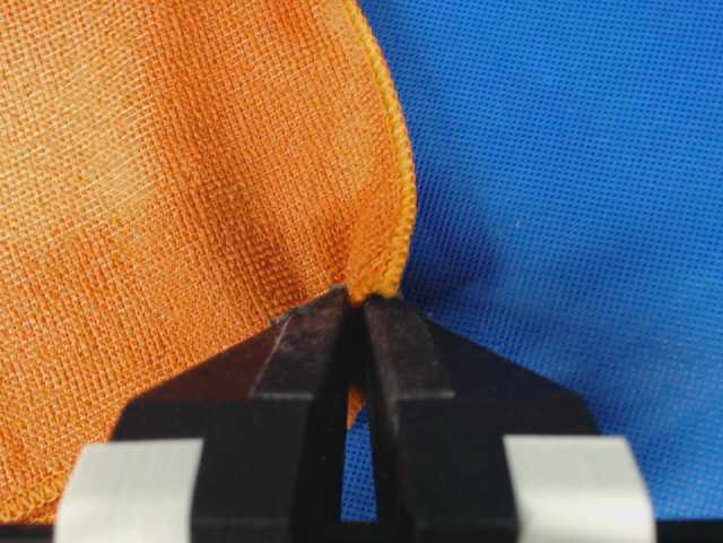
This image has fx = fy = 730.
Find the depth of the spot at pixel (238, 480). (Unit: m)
0.070 m
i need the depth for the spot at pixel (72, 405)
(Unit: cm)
17.2 cm
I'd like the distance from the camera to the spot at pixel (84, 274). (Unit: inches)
6.9 in
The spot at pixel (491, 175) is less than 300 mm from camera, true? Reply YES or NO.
YES
